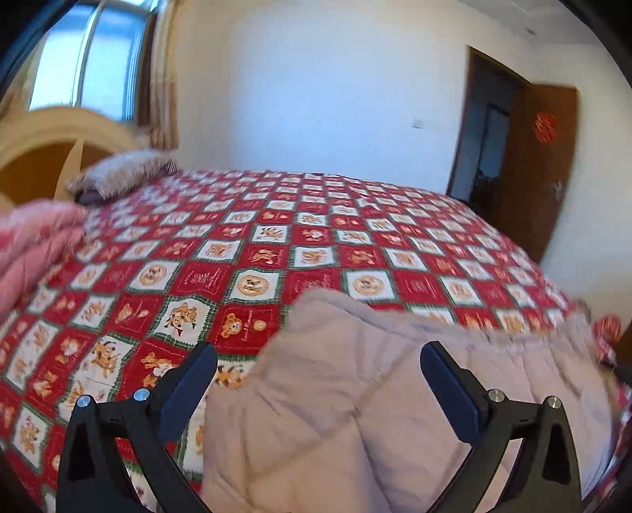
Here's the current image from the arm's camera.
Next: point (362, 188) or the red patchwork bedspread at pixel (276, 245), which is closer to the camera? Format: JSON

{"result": "red patchwork bedspread at pixel (276, 245)"}

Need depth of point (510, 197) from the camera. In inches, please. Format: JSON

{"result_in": 74.9}

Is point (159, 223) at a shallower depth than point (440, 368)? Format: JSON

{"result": false}

